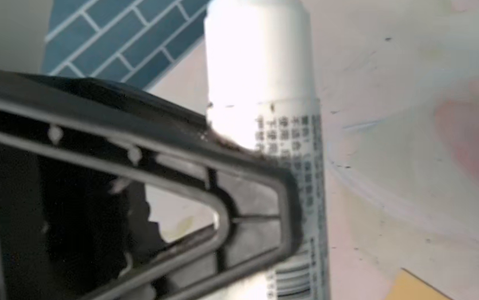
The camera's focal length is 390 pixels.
I need to know: is the white glue stick @ (x=261, y=74) over 100 millimeters from the camera? Yes or no?
=> no
How far off is the white glue stick @ (x=261, y=74) from the surface at (x=32, y=156) in millimetres? Digits only.
=> 55
Tell me whether the surface at (x=141, y=53) is closer to the camera than the surface at (x=49, y=130). Yes or no?
=> no
What's the z-distance of the surface at (x=366, y=98) from the camera in millimetres? Digits only.
=> 446
How much farther off is the surface at (x=148, y=53) than the surface at (x=253, y=32) in millimetres? Digits only.
=> 594
What's the z-distance of the surface at (x=150, y=72) from the camera in millimetres? Digits only.
=> 690
